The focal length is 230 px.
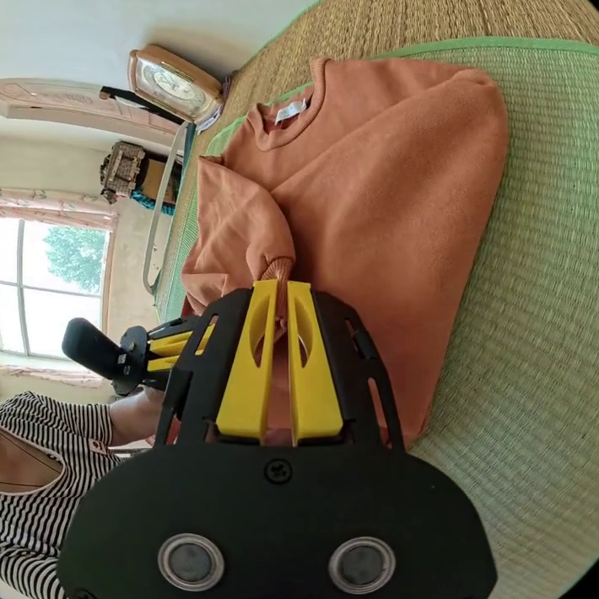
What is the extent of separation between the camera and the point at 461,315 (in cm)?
12.6

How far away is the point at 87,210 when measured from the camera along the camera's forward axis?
6.379 ft

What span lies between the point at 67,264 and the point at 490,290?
381.1 cm

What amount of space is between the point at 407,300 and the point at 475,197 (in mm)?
72

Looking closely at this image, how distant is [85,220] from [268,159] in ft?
10.16

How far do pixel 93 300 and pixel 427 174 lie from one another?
12.765 feet

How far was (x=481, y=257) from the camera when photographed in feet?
0.39

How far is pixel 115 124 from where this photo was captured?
46.67 inches

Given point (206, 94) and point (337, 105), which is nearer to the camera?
point (337, 105)

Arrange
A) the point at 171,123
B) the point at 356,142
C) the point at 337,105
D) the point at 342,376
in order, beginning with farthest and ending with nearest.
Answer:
the point at 171,123 > the point at 337,105 > the point at 356,142 > the point at 342,376

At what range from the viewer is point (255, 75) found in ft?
1.32

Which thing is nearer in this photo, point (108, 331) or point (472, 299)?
point (472, 299)

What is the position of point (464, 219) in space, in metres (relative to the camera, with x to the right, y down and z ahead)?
(0.094, -0.043, 0.110)

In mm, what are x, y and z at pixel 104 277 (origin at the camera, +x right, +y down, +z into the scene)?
(-2593, -261, 2459)

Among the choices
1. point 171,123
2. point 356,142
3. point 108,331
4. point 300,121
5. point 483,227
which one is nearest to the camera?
point 483,227

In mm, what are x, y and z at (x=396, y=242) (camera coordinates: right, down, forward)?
(63, -36, 143)

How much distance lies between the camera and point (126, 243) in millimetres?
2474

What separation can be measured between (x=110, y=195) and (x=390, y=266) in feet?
8.32

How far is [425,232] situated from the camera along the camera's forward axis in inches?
5.00

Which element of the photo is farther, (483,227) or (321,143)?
(321,143)

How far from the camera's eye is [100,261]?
7.924ft

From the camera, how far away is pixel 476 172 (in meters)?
0.10

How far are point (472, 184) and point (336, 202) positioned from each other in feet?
0.34
